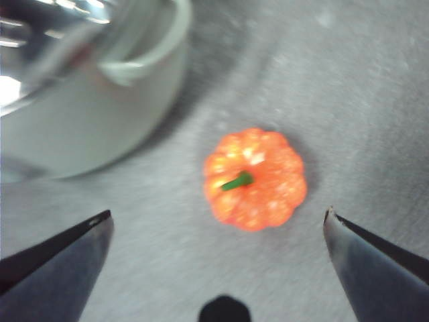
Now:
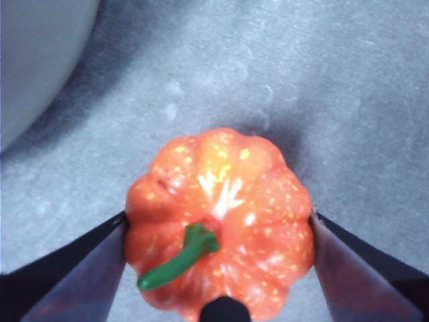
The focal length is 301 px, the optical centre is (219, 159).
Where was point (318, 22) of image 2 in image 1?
[307, 72]
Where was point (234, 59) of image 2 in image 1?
[259, 95]
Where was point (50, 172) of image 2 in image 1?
[154, 161]
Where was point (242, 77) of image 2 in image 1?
[263, 105]
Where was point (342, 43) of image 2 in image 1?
[322, 83]
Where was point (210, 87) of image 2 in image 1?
[244, 111]
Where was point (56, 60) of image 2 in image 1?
[167, 99]
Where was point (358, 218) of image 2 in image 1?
[335, 182]
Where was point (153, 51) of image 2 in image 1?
[211, 93]
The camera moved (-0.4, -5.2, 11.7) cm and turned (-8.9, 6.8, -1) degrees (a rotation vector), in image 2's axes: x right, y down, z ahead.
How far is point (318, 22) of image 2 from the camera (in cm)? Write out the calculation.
Same point in image 1: (307, 72)
Lens distortion: small
Without the rotation = (307, 72) rotated by (8.9, -6.8, 1) degrees = (275, 23)
Parallax in x = 275 - 318 = -43 px
Pixels from centre = 275 - 219 = 56 px
Depth = (focal length × move right - pixels from centre × move ahead) / parallax = (301 × (-0.4) - 56 × 11.7) / (-43) = (-120.4 - 655.2) / (-43) = -775.6 / (-43) = 18.0 cm
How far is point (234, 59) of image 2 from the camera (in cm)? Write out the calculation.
Same point in image 1: (259, 95)
Lens distortion: small
Without the rotation = (259, 95) rotated by (8.9, -6.8, 1) degrees = (226, 45)
Parallax in y = 45 - 59 = -14 px
Pixels from centre = 45 - 159 = -114 px
Depth = (focal length × move down - pixels from centre × move ahead) / parallax = (301 × (-5.2) - (-114) × 11.7) / (-14) = (-1565.2 - (-1333.8)) / (-14) = -231.4 / (-14) = 16.5 cm
